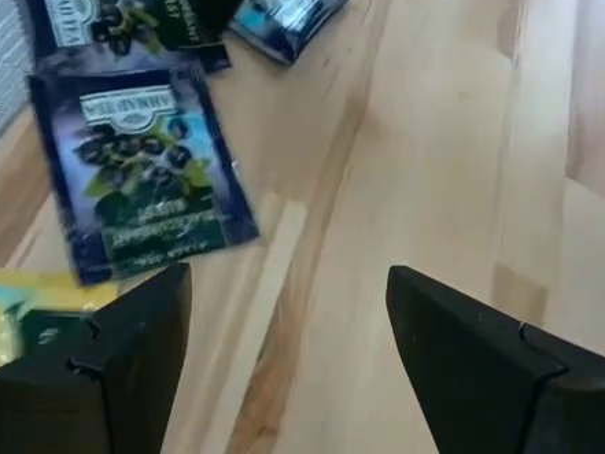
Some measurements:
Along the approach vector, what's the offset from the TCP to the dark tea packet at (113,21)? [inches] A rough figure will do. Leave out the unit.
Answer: 3
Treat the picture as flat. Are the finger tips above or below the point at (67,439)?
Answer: above
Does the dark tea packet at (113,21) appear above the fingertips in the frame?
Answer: yes
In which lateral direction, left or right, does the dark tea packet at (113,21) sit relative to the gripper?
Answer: left
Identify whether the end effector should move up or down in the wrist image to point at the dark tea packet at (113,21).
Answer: up
